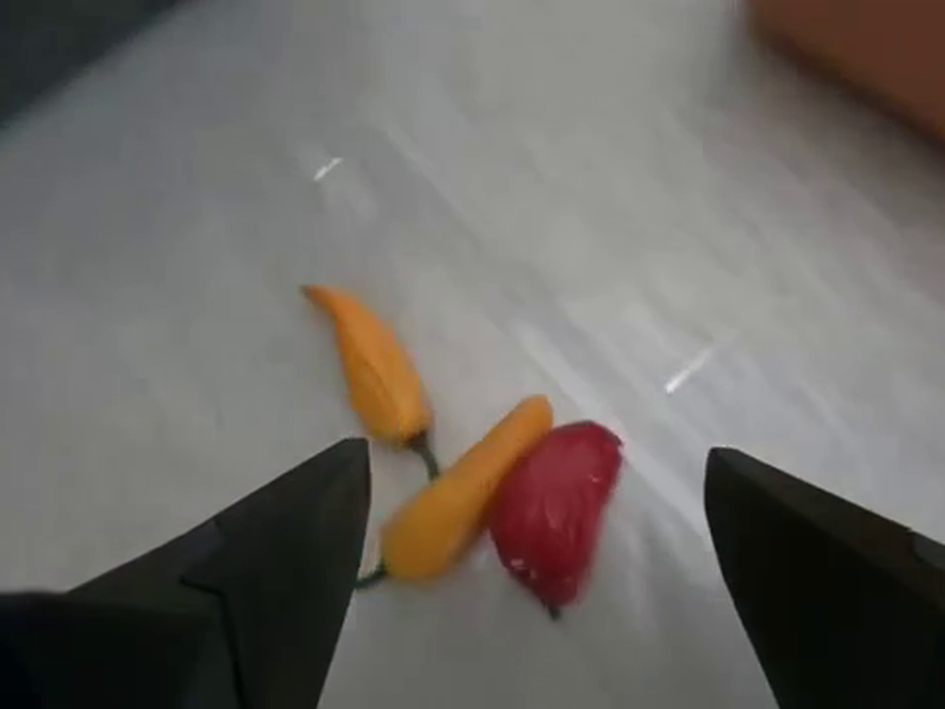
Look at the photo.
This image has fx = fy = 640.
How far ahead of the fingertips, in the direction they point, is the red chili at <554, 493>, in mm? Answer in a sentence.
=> The forward offset of the red chili at <554, 493> from the gripper's fingertips along the gripper's axis is 24 mm.
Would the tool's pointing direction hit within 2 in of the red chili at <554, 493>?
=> Yes.
